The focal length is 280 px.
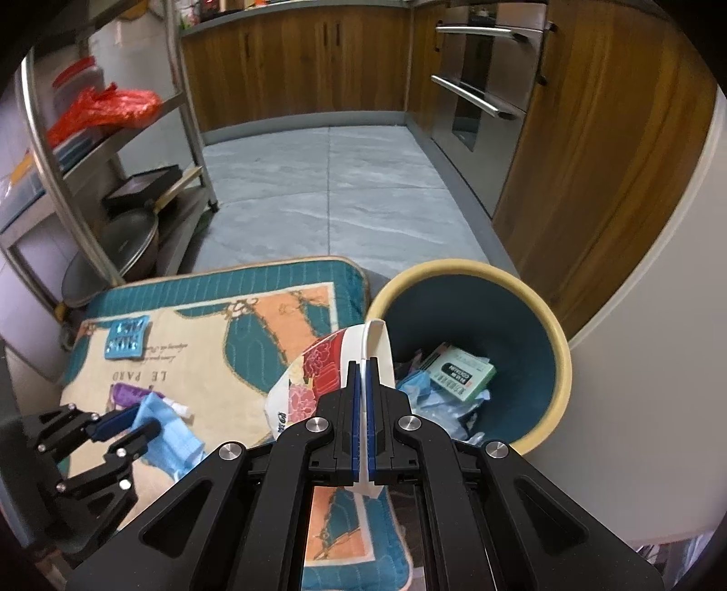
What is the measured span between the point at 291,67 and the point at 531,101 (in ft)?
4.12

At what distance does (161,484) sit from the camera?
20.1 centimetres

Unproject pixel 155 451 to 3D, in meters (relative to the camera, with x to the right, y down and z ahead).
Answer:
(-0.171, 0.124, 0.156)

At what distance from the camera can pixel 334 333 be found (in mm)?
162

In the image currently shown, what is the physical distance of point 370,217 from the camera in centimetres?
84.6

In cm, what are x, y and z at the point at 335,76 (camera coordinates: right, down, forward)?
(-15.5, -118.0, 111.9)

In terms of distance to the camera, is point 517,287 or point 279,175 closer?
point 517,287

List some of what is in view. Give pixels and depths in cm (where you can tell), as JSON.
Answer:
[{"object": "red floral paper bowl", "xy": [317, 368], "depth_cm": 15.4}, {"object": "green box", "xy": [459, 372], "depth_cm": 41.0}, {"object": "steel rack", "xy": [45, 152]}, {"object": "mask", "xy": [175, 437], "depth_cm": 16.4}]

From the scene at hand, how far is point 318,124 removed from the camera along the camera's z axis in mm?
1349

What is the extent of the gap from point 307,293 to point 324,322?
5.0 cm

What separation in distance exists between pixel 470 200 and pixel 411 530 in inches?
34.31

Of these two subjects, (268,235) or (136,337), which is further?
(268,235)

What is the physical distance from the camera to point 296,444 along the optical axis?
0.07 meters

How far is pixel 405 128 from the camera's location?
138.2 centimetres

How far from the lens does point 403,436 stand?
0.244 feet

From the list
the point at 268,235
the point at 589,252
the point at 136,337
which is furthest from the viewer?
the point at 268,235

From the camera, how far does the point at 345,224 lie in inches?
32.32

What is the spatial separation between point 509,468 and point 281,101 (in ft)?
5.51
